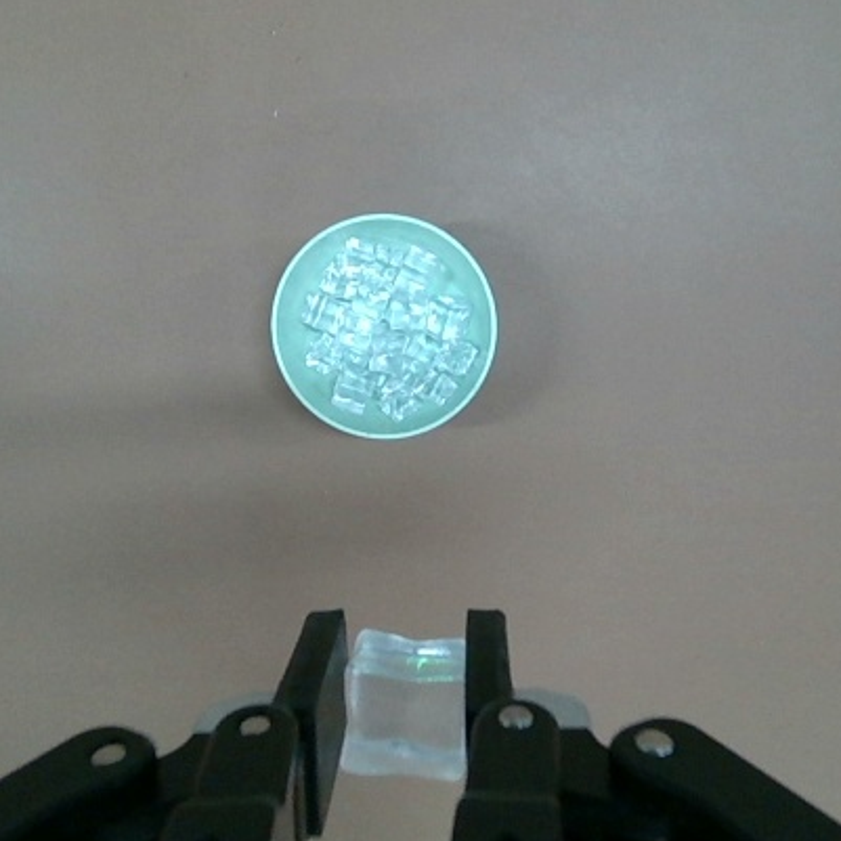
the ice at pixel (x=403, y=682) is the destination; in depth from the camera, the green bowl at pixel (x=460, y=277) goes closer
Considering only the image's vertical axis, the way the green bowl at pixel (x=460, y=277) lies from the ice is up.
